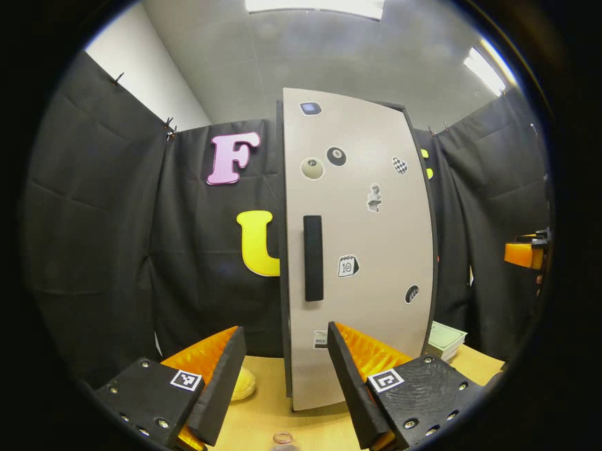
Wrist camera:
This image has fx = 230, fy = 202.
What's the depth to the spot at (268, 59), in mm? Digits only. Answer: 1830
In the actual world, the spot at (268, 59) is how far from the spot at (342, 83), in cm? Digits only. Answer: 95.5
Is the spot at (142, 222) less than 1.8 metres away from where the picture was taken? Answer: Yes
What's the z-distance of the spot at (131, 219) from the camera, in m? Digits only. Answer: 1.004
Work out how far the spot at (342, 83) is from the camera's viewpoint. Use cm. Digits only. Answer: 213.4
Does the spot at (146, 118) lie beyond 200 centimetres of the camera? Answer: No
